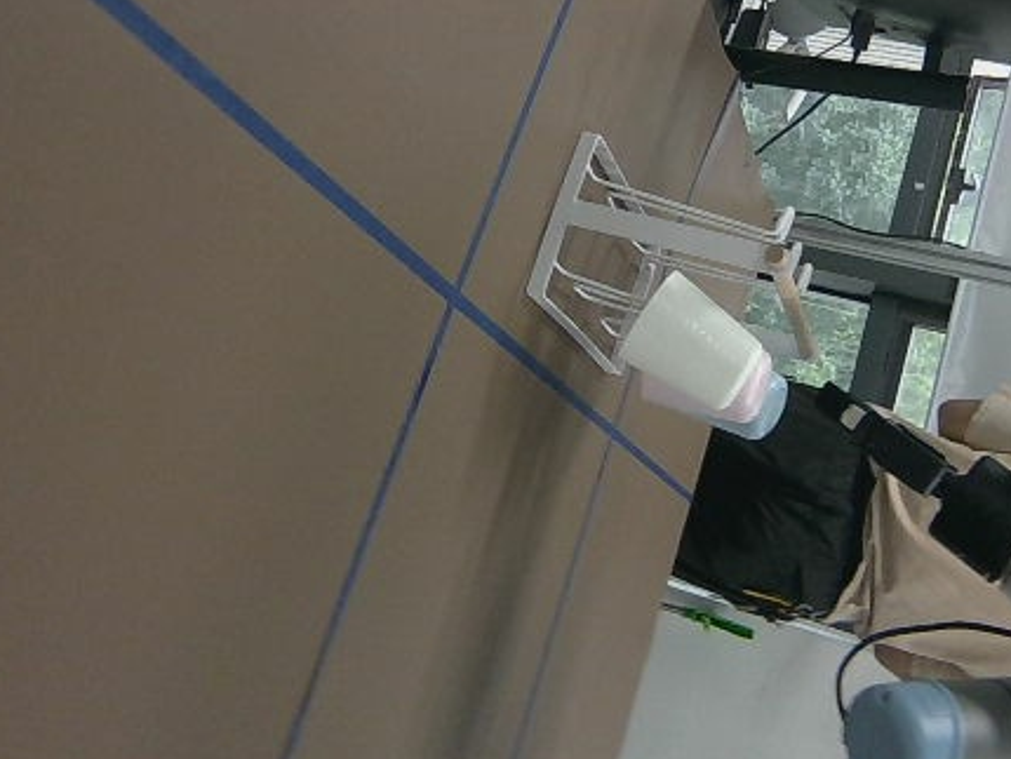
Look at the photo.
(1) Edge to edge, how wide is the white cup @ (687,344), in centimetres?
Solution: 8.5
